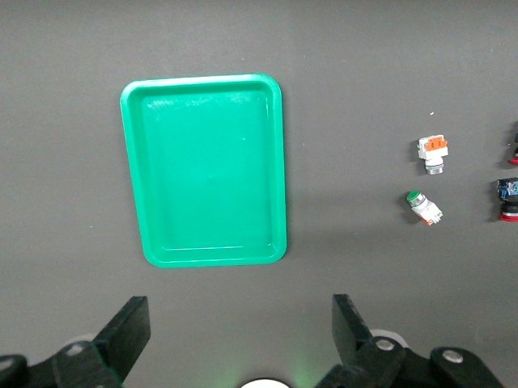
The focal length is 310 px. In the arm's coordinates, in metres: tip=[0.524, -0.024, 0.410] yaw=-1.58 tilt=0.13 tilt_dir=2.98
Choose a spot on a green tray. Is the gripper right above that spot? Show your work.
Green tray: pixel (205, 145)
Where the gripper would land: (260, 182)
Error right in the image ≈ -0.095 m
Error up in the image ≈ 0.068 m
Image right, in the arm's axes = (cos(yaw), sin(yaw)) = (cos(-1.58), sin(-1.58)) = (-0.009, -1.000)
Image up, in the arm's axes = (-sin(yaw), cos(yaw)) = (1.000, -0.009)
Move = error right × image right + error up × image up = -0.095 × (-0.009, -1.000) + 0.068 × (1.000, -0.009) = (0.069, 0.094) m
Goal = tip + move = (0.524, -0.024) + (0.069, 0.094) = (0.593, 0.070) m
Distance to move = √(0.069² + 0.094²) = 0.117 m
Lined up (within 0.02 m)? 0.117 ≥ 0.02, so no
